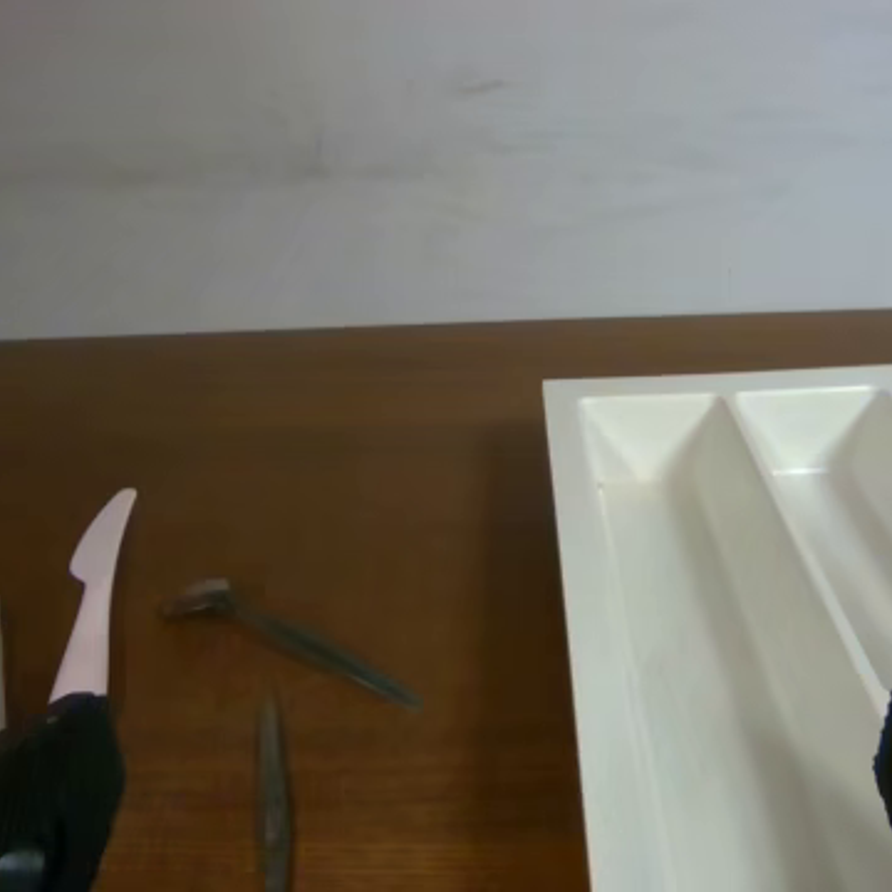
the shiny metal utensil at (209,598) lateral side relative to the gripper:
left
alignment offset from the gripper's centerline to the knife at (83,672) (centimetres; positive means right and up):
[-17.3, -15.4]
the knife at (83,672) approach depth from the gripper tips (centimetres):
18.2
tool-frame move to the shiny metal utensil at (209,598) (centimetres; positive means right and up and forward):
[-13.4, -14.7, 22.3]
